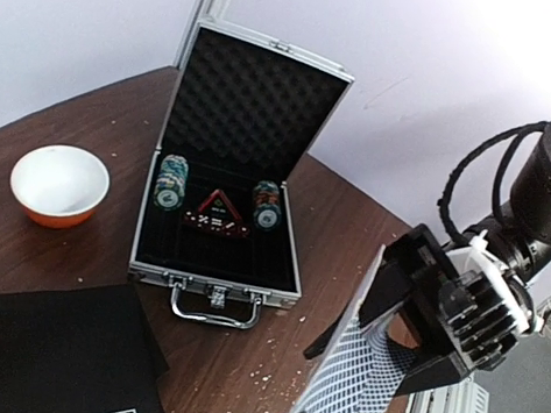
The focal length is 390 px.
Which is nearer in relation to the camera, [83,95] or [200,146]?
[200,146]

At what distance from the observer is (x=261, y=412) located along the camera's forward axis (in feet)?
1.203

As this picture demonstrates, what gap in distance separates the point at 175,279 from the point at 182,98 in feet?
0.776

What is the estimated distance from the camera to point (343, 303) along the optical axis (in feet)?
1.740

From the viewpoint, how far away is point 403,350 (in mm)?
217

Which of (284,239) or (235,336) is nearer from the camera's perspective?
(235,336)

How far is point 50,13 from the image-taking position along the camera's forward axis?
457 mm

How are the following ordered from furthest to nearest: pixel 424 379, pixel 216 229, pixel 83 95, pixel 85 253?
pixel 83 95 → pixel 216 229 → pixel 85 253 → pixel 424 379

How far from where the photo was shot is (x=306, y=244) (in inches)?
22.96

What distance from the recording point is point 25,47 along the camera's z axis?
17.81 inches

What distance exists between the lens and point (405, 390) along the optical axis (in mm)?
201

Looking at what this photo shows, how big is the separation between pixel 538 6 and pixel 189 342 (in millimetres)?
747

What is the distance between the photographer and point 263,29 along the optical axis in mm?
771

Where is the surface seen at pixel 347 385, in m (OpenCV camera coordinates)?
(0.027, 0.067, 0.134)

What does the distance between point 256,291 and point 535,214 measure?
316mm

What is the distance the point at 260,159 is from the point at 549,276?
661 mm

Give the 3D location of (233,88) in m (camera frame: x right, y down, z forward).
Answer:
(-0.054, -0.151, 0.488)

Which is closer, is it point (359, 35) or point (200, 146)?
point (200, 146)

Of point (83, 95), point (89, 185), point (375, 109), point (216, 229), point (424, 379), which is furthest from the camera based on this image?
point (375, 109)

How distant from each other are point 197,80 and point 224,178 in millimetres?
156

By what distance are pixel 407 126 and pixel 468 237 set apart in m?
0.540

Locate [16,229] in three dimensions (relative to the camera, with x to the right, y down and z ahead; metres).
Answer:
(-0.302, 0.022, 0.390)

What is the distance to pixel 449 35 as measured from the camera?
24.18 inches
